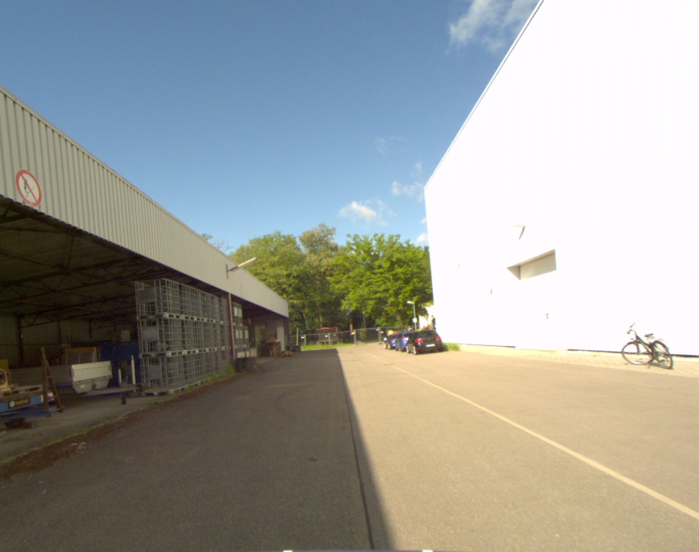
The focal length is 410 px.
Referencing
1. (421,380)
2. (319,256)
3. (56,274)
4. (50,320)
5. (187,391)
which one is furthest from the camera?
(319,256)

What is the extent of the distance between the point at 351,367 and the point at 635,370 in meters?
11.2

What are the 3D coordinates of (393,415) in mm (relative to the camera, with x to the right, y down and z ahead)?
(847, 2785, 8154)

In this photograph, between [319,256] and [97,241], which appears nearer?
[97,241]

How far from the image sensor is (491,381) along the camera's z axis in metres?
12.4

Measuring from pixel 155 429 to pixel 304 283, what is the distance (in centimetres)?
6243

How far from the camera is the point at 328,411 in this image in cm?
871

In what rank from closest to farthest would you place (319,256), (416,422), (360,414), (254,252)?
(416,422) < (360,414) < (254,252) < (319,256)

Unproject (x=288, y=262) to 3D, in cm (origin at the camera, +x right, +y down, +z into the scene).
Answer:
(-959, -194, 6226)

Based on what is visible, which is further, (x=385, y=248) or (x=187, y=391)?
(x=385, y=248)

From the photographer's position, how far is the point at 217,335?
16974 mm

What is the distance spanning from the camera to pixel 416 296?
54263mm

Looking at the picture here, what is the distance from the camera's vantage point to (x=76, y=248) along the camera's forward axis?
13.4m

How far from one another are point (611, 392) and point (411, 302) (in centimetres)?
4582

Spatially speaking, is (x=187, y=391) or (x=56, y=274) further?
(x=56, y=274)

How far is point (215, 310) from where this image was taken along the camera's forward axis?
17.4 metres

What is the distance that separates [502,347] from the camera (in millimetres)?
24485

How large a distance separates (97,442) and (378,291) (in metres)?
53.1

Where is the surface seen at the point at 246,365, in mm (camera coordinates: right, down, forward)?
(-4919, 4131, 18575)

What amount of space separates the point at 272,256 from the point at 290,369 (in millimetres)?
37733

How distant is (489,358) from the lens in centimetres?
1959

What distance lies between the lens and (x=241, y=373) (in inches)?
727

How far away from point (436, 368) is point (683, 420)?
11.0m
